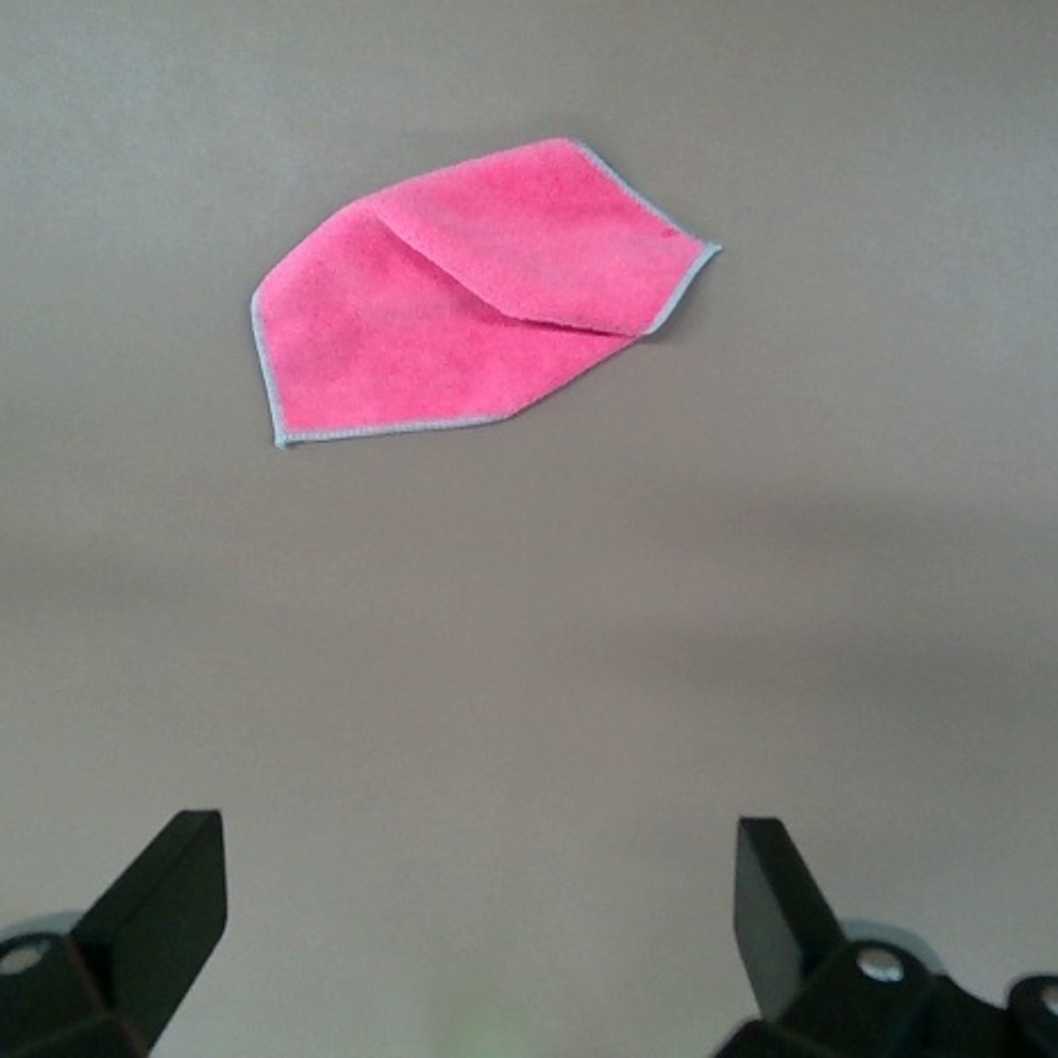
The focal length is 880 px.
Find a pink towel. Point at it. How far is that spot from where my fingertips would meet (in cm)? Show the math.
Where the fingertips would meet: pixel (488, 836), depth ≈ 16.4 cm
Pink towel: pixel (462, 291), depth ≈ 50.3 cm
Ahead = object depth - fingertip depth = 50.3 - 16.4 = 33.9 cm
Right of the fingertips ≈ -3.7 cm
Down from the fingertips ≈ -18.9 cm
Straight-line distance = √(ahead² + right² + down²) = √(33.9² + (-3.7)² + (-18.9)²) = 39.0 cm
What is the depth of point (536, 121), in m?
0.489
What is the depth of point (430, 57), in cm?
48.1
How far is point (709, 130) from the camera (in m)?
0.488
